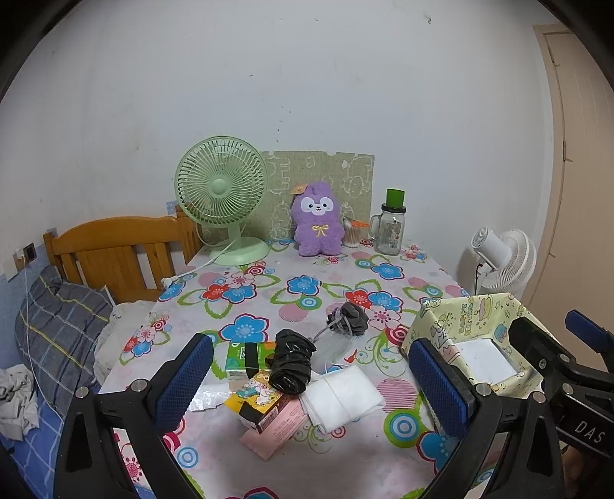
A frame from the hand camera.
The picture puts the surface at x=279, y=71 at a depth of 52.9 cm.
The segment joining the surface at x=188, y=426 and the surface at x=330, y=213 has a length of 59.1 cm.
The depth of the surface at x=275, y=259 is 62.8 cm.
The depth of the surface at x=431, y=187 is 72.6 cm.
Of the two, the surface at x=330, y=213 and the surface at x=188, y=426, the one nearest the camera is the surface at x=188, y=426.
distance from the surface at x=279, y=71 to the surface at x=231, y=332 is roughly 72.2 cm
